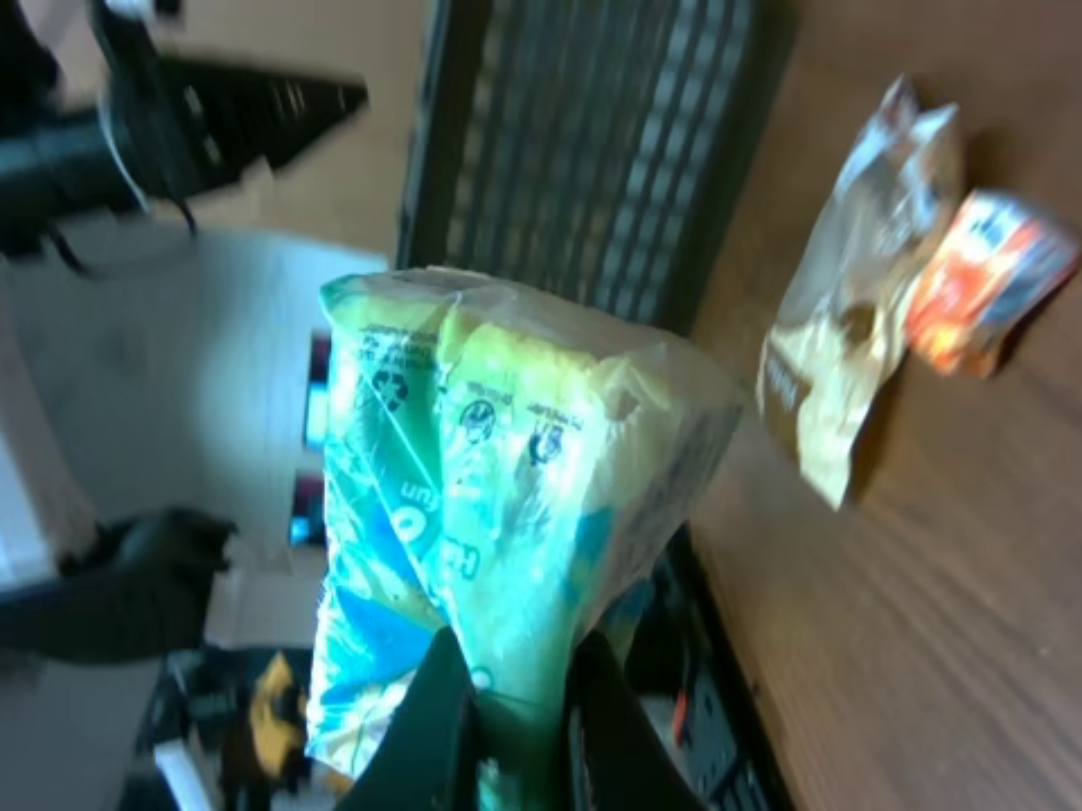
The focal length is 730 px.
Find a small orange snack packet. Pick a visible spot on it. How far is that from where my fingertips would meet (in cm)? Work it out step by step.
Where the fingertips would meet: pixel (544, 670), depth: about 9.5 cm
Small orange snack packet: pixel (1010, 255), depth: about 31.5 cm
Ahead = object depth - fingertip depth = 31.5 - 9.5 = 22.0 cm
Right of the fingertips: about 20.2 cm
Down from the fingertips: about -9.8 cm
Total distance = sqrt(ahead^2 + right^2 + down^2) = sqrt(22.0^2 + 20.2^2 + (-9.8)^2) = 31.4 cm
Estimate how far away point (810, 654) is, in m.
0.45
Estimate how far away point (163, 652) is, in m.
0.44
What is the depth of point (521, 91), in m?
0.54
